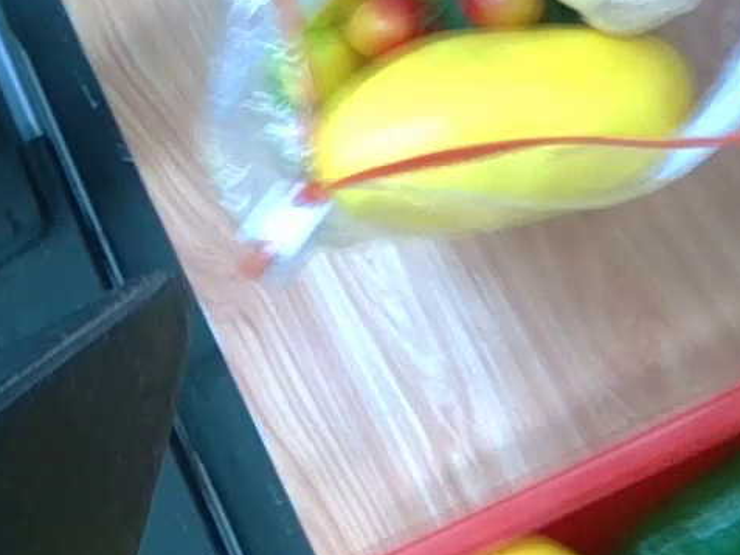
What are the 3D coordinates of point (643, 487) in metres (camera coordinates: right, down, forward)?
(0.092, 0.070, 0.333)

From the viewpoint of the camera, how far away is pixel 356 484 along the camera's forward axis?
17.20 inches

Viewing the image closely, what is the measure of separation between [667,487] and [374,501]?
135mm

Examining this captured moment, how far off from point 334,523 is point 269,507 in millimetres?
40

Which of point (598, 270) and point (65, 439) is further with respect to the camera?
point (598, 270)

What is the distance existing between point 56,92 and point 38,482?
0.451m

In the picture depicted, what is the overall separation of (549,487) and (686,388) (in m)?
0.095

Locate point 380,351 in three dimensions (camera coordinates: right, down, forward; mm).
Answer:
(6, 31, 441)

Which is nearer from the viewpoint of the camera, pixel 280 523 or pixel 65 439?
pixel 65 439

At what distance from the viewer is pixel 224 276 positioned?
18.58 inches

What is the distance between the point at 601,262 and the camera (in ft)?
1.362

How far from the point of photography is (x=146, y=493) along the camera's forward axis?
0.144 metres

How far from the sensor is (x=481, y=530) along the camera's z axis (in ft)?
1.109

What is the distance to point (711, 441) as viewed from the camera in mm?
318

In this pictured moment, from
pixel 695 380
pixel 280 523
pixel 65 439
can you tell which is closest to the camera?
pixel 65 439

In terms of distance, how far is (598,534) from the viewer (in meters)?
0.360

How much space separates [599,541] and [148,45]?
31.9 centimetres

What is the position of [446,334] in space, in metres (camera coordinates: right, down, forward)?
(0.034, 0.024, 0.433)

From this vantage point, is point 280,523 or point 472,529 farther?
point 280,523

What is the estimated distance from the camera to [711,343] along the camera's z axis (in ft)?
1.296

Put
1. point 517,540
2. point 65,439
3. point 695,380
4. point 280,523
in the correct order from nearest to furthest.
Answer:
1. point 65,439
2. point 517,540
3. point 695,380
4. point 280,523

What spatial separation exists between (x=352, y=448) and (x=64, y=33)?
10.51 inches

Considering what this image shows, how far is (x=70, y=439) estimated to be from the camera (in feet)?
0.383
